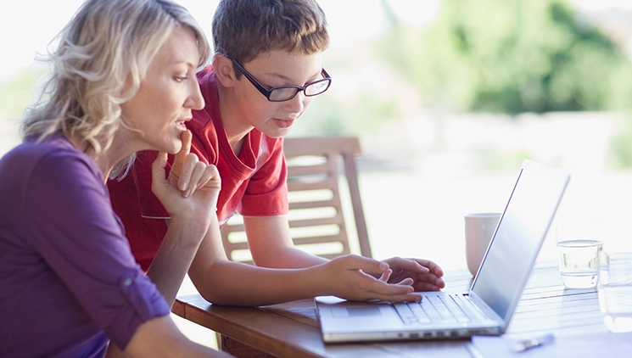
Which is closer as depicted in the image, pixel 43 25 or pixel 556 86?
pixel 43 25

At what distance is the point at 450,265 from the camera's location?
468cm

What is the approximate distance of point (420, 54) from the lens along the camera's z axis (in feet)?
41.8

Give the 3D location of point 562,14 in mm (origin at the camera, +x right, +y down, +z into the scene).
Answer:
(4219, -2805, 12117)

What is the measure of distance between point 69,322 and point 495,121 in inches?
480

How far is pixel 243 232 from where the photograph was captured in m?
2.18

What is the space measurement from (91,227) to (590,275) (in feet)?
3.25

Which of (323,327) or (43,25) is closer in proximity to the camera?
(323,327)

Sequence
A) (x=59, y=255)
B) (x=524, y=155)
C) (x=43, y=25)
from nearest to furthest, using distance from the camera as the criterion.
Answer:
(x=59, y=255), (x=43, y=25), (x=524, y=155)

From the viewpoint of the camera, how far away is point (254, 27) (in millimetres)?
1516

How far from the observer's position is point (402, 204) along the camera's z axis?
8.25 meters

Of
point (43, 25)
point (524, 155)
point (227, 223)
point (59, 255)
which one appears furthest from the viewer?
point (524, 155)

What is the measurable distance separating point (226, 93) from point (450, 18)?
11331 mm

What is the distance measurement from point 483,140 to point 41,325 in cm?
1168

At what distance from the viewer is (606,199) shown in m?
7.10

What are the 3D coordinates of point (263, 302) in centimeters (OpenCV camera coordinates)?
(-10, 23, 134)

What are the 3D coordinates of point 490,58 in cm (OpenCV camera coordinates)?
(306, -212, 1241)

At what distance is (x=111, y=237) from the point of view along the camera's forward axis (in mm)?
1015

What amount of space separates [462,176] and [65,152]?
10203 millimetres

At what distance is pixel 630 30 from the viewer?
12.2 meters

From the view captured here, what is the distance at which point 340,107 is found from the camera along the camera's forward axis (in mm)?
12688

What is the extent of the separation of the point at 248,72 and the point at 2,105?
8746 millimetres

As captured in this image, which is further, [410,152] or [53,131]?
[410,152]
